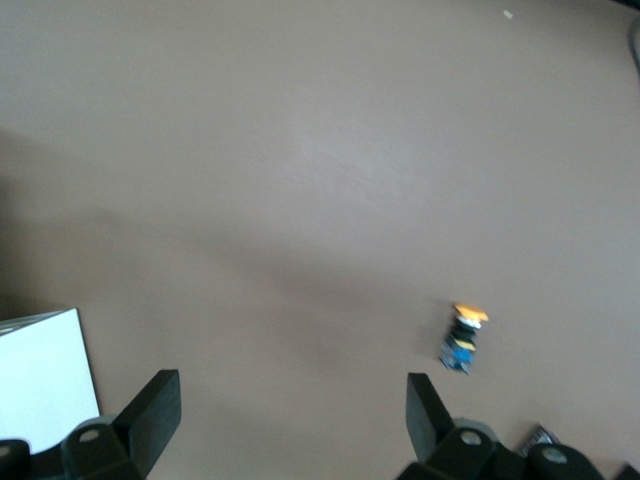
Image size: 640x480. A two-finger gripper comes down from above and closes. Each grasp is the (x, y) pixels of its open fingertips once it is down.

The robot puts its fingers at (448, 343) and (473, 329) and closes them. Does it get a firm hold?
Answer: No

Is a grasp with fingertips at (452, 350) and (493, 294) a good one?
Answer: No

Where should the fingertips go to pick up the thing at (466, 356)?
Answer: [[441, 331], [476, 339]]

